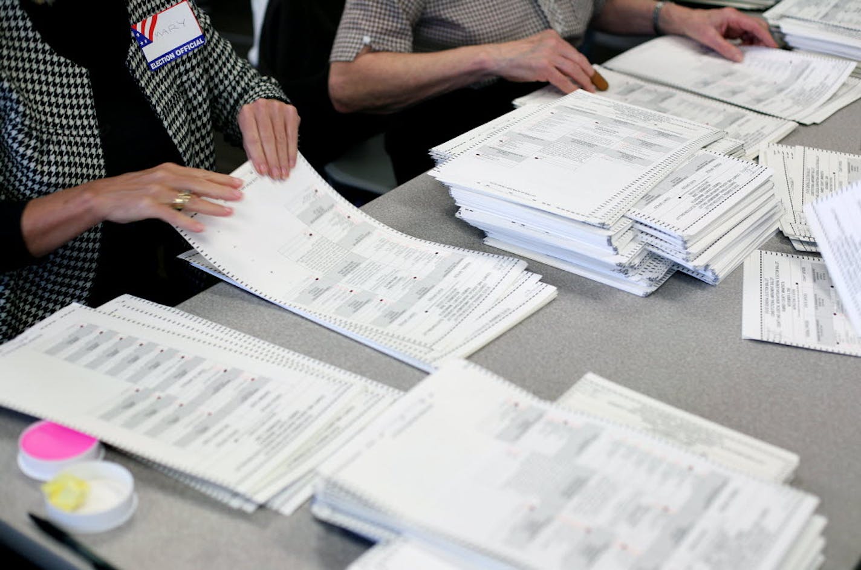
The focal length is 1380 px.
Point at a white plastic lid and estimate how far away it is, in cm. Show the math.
Pixel: (99, 498)
Endpoints: (59, 525), (131, 474)
Size in pixels = sqrt((131 - 59)^2 + (525 - 474)^2) = 88 px
Actual size: about 7.6 cm
Distance = focal length * actual size / size in pixels = 1380 * 7.6 / 88 = 119.2 cm
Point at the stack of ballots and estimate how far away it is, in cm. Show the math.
Pixel: (609, 192)
Endpoints: (432, 153), (775, 220)
Size in pixels = sqrt((775 - 432)^2 + (220 - 153)^2) = 349 px
Actual size: about 38.7 cm
Distance = focal length * actual size / size in pixels = 1380 * 38.7 / 349 = 153.0 cm
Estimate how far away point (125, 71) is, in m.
1.654
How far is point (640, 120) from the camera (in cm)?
166.2
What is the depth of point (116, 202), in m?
1.458
